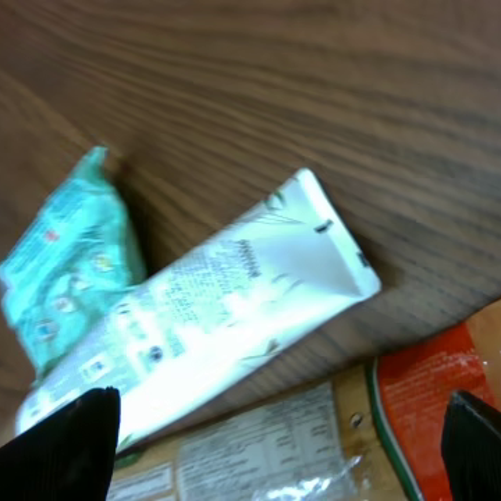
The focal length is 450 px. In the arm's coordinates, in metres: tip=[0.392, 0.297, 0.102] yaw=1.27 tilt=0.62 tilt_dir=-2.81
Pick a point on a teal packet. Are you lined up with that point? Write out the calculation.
Teal packet: at (70, 270)
Going straight down, the gripper lands at: (377, 343)
Offset right in the image ≈ -0.153 m
Offset up in the image ≈ 0.031 m
Image right, in the arm's axes = (cos(yaw), sin(yaw)) = (cos(1.27), sin(1.27)) = (0.296, 0.955)
Image up, in the arm's axes = (-sin(yaw), cos(yaw)) = (-0.955, 0.296)
Move = offset right × image right + offset up × image up = -0.153 × (0.296, 0.955) + 0.031 × (-0.955, 0.296) = (-0.075, -0.137) m
New position = tip + move = (0.392, 0.297) + (-0.075, -0.137) = (0.317, 0.160) m
Distance to move = √((-0.075)² + (-0.137)²) = 0.156 m
Lined up (within 0.02 m)? 0.156 ≥ 0.02, so no
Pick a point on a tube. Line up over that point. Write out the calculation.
Tube: at (277, 273)
Going straight down, the gripper lands at: (377, 343)
Offset right in the image ≈ -0.032 m
Offset up in the image ≈ 0.030 m
Image right, in the arm's axes = (cos(yaw), sin(yaw)) = (cos(1.27), sin(1.27)) = (0.296, 0.955)
Image up, in the arm's axes = (-sin(yaw), cos(yaw)) = (-0.955, 0.296)
Move = offset right × image right + offset up × image up = -0.032 × (0.296, 0.955) + 0.030 × (-0.955, 0.296) = (-0.038, -0.022) m
New position = tip + move = (0.392, 0.297) + (-0.038, -0.022) = (0.354, 0.275) m
Distance to move = √((-0.038)² + (-0.022)²) = 0.044 m
Lined up to begin with (within 0.02 m)? 0.044 ≥ 0.02, so no
